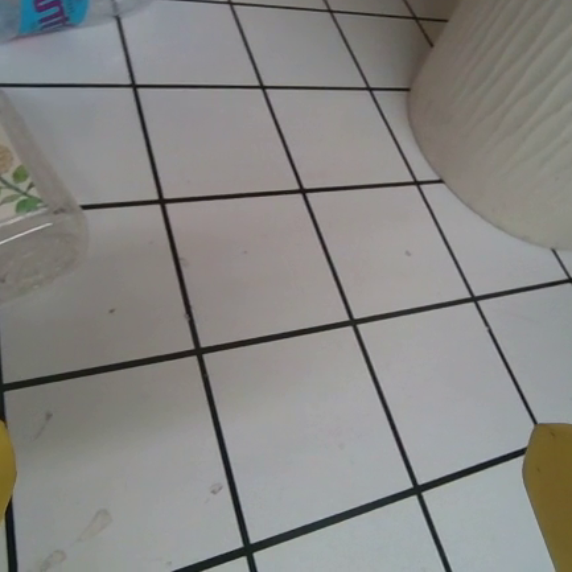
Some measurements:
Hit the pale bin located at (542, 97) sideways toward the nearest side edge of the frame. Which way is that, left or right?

Right.

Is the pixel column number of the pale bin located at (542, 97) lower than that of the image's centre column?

No.

